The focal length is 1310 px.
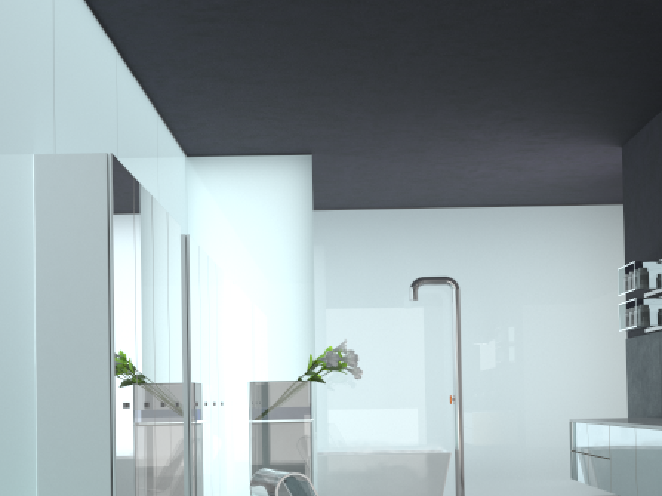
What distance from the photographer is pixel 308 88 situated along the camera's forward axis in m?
10.6

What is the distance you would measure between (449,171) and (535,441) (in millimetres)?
4253

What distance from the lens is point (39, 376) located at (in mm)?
6612

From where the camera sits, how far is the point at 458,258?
1701cm

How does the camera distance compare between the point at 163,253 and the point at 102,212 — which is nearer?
the point at 102,212

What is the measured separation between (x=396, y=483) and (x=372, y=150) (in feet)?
14.6

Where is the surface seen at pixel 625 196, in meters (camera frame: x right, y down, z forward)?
(2.93, -0.51, 13.10)

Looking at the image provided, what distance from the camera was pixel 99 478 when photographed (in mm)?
6547

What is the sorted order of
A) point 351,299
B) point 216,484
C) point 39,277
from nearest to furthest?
1. point 39,277
2. point 216,484
3. point 351,299

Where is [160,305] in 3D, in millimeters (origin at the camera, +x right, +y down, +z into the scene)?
(-1079, 369, 8336)

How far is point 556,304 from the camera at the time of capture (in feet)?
55.6

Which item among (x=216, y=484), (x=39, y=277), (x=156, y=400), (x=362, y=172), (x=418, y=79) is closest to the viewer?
(x=39, y=277)

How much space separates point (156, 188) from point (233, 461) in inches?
127

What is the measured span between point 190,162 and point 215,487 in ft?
11.6

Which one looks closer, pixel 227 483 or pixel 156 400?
pixel 156 400

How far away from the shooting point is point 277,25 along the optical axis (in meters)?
8.86

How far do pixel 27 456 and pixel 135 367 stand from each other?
1.03 m

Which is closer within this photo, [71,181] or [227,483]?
[71,181]

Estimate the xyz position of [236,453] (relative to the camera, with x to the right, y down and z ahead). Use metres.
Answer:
(-0.94, 2.05, 12.96)

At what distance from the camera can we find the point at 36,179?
22.1 ft

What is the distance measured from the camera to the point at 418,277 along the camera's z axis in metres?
17.0

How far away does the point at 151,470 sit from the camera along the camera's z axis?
305 inches

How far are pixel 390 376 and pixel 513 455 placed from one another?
188 cm
